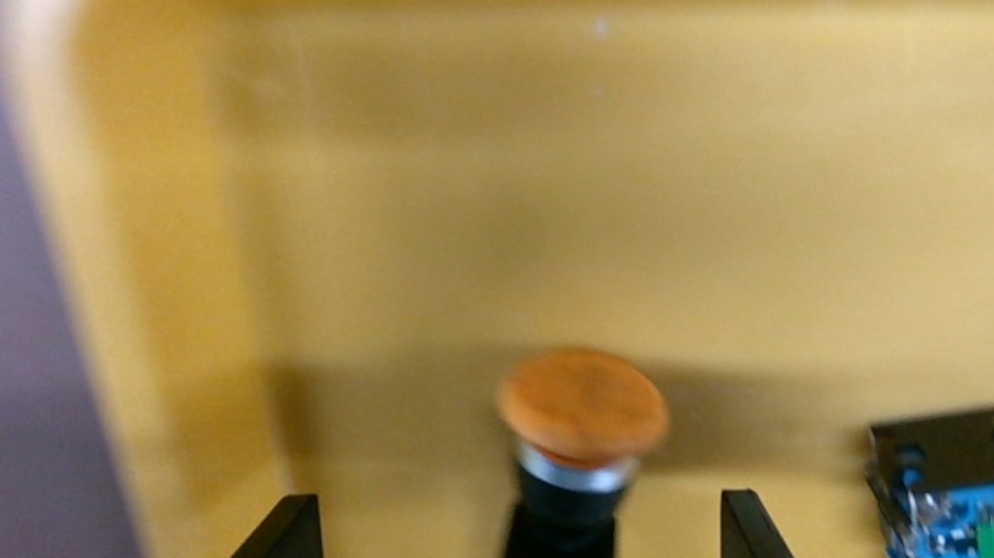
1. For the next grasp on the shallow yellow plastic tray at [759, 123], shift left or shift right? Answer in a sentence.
The shallow yellow plastic tray at [759, 123] is positioned to the gripper's right.
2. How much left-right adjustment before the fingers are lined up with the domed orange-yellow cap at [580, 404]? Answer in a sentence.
The TCP must translate sideways to align with the domed orange-yellow cap at [580, 404], by 0.6 in right.
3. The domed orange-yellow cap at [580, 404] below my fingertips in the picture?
No.
